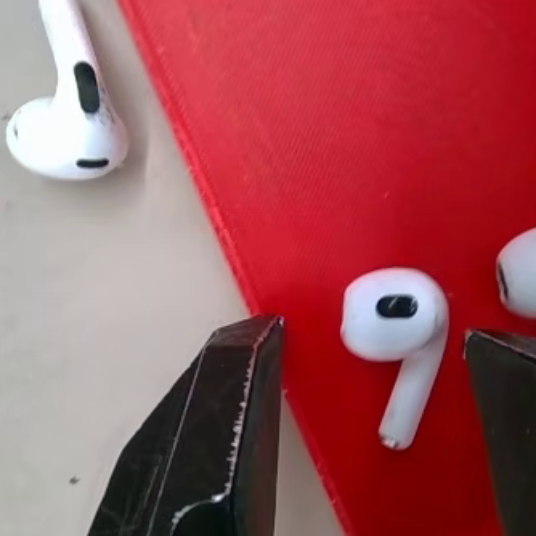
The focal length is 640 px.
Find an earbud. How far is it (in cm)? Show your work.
Position in the image: (395, 307)
Endpoints: (393, 268), (393, 448)
Span in the image = 448 - 268 = 180 px
True span ~ 3.1 cm
Depth = focal length * true span / span in the image = 640 * 3.1 / 180 = 11.0 cm
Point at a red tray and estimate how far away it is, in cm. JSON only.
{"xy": [392, 93], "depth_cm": 10.9}
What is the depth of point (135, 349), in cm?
11.0
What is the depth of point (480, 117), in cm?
11.0
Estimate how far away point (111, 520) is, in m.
0.060
